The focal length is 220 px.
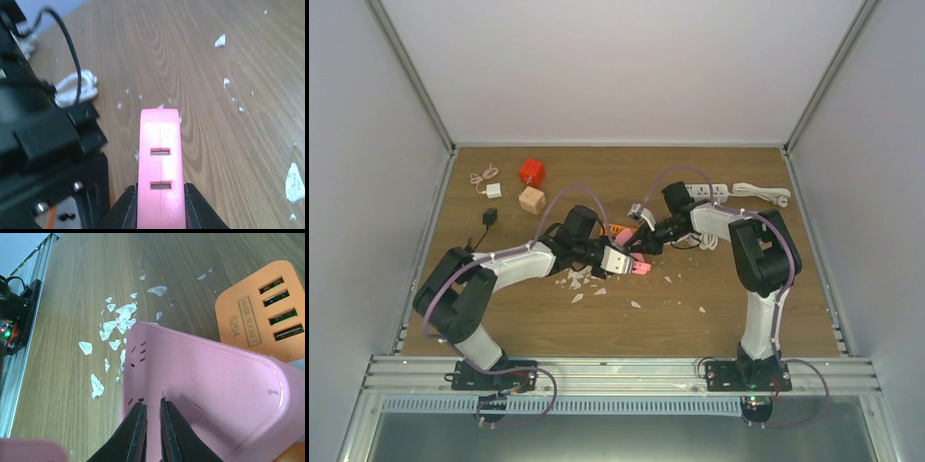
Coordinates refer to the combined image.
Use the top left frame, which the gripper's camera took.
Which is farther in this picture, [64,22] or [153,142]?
[64,22]

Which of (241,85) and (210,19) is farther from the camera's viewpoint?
(210,19)

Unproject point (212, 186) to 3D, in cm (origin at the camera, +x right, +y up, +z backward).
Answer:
(5.2, -6.3, -18.3)

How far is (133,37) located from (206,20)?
0.391 ft

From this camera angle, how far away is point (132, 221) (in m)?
0.070

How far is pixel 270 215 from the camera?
0.503ft

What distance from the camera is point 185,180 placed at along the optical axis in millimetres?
197

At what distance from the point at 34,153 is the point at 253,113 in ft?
0.588

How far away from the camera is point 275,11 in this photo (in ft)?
0.796

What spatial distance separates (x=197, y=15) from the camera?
0.302 metres

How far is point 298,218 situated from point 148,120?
0.140 meters

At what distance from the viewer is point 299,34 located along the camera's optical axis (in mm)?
214

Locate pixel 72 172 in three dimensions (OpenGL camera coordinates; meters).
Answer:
(-0.046, -0.034, -0.124)

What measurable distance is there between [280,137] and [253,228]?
0.077m

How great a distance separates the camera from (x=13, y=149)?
0.096 meters

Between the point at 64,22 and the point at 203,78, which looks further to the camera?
the point at 64,22

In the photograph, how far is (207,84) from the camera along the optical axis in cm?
23.8

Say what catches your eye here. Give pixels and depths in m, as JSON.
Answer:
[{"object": "pink socket block", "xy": [160, 151], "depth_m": 0.082}]
